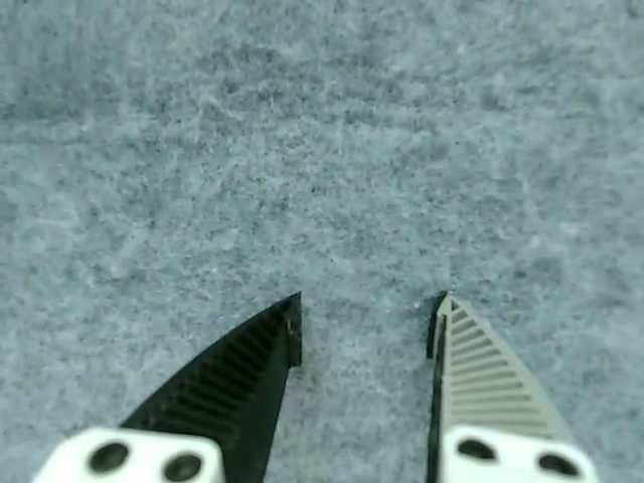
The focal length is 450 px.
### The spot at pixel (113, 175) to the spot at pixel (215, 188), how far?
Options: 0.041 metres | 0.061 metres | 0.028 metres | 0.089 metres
0.028 metres

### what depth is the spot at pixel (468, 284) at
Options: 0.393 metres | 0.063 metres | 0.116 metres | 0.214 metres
0.116 metres

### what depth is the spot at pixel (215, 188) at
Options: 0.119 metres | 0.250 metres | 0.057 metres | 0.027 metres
0.119 metres

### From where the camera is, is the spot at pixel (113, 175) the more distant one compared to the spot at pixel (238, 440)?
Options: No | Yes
Yes

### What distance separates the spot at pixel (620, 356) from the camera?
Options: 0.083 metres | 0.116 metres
0.116 metres

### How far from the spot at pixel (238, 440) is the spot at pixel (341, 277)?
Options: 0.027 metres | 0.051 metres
0.051 metres

